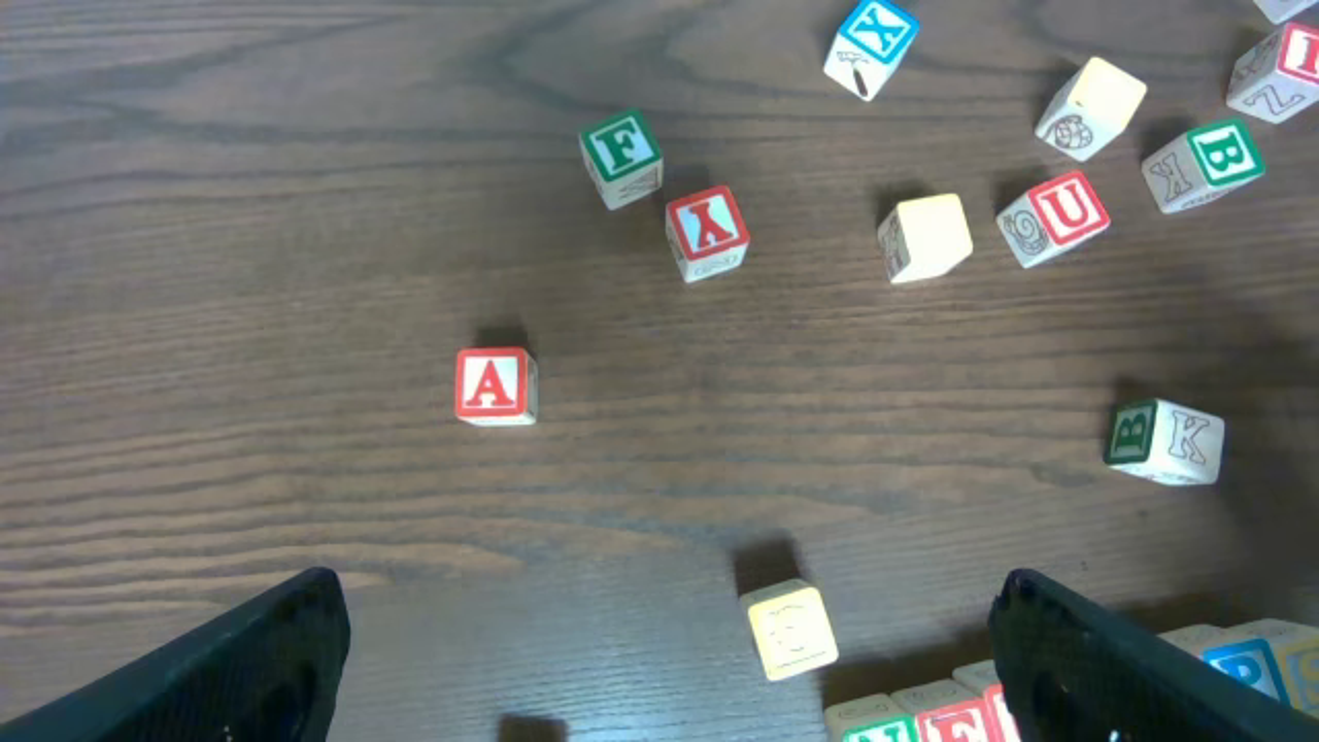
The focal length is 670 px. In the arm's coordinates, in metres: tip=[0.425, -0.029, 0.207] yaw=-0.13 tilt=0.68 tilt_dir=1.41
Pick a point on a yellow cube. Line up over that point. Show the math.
Yellow cube: pixel (786, 606)
Going straight down, the gripper lands at: (647, 550)
Gap right in the picture ≈ 0.056 m
Gap up in the picture ≈ -0.021 m
Picture right, in the arm's axes = (cos(yaw), sin(yaw)) = (cos(-0.13), sin(-0.13)) = (0.992, -0.130)
Picture up, in the arm's axes = (-sin(yaw), cos(yaw)) = (0.130, 0.992)
Move = gap right × picture right + gap up × picture up = 0.056 × (0.992, -0.130) + (-0.021) × (0.130, 0.992) = (0.053, -0.028) m
Goal = tip + move = (0.425, -0.029) + (0.053, -0.028) = (0.478, -0.057) m
Distance to move = √(0.053² + (-0.028)²) = 0.060 m
Lined up before moving (within 0.02 m)? 0.060 ≥ 0.02, so no
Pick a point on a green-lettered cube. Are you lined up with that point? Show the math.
Green-lettered cube: pixel (621, 147)
Going straight down, the gripper lands at: (647, 550)
Gap right in the picture ≈ -0.016 m
Gap up in the picture ≈ 0.182 m
Picture right, in the arm's axes = (cos(yaw), sin(yaw)) = (cos(-0.13), sin(-0.13)) = (0.992, -0.130)
Picture up, in the arm's axes = (-sin(yaw), cos(yaw)) = (0.130, 0.992)
Move = gap right × picture right + gap up × picture up = -0.016 × (0.992, -0.130) + 0.182 × (0.130, 0.992) = (0.008, 0.183) m
Goal = tip + move = (0.425, -0.029) + (0.008, 0.183) = (0.433, 0.154) m
Distance to move = √(0.008² + 0.183²) = 0.183 m
Lined up (within 0.02 m)? 0.183 ≥ 0.02, so no
